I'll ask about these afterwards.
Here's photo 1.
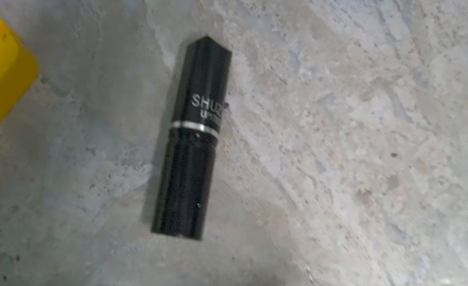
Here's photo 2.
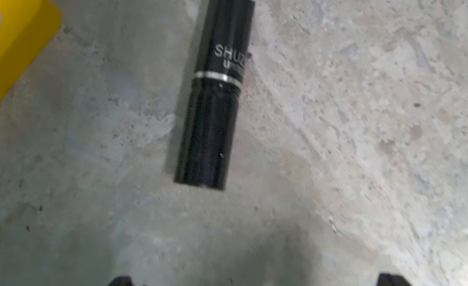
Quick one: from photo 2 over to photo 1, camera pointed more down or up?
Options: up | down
up
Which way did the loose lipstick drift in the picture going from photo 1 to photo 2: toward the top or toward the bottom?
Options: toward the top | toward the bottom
toward the top
